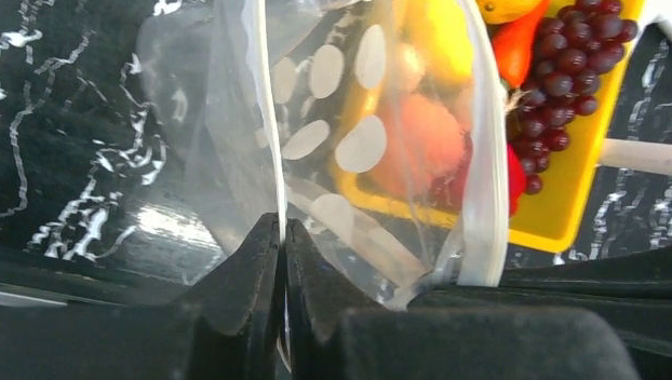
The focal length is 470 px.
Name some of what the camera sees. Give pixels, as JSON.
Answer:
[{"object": "zipper", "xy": [258, 68]}]

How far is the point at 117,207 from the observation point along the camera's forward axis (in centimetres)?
33.7

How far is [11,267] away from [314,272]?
12.46 inches

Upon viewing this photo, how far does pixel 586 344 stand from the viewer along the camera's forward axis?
0.03 m

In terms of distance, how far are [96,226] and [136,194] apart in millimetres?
37

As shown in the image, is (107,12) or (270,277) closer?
(270,277)

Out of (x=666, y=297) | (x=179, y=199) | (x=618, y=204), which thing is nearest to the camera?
(x=666, y=297)

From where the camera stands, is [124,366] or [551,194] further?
[551,194]

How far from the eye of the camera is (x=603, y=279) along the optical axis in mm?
153

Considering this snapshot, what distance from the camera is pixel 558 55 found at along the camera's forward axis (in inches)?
16.19

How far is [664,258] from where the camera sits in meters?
0.15

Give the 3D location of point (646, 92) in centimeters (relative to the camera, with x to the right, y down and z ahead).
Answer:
(35.0, -11.1, 55.7)

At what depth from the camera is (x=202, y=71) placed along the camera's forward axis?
0.34m

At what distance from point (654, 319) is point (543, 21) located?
1.170ft

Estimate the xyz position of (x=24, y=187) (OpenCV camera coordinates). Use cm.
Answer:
(-22.0, -0.1, 30.7)

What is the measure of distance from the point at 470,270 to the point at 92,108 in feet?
0.93

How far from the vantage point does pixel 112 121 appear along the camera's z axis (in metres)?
0.33

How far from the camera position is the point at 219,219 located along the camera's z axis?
1.190ft
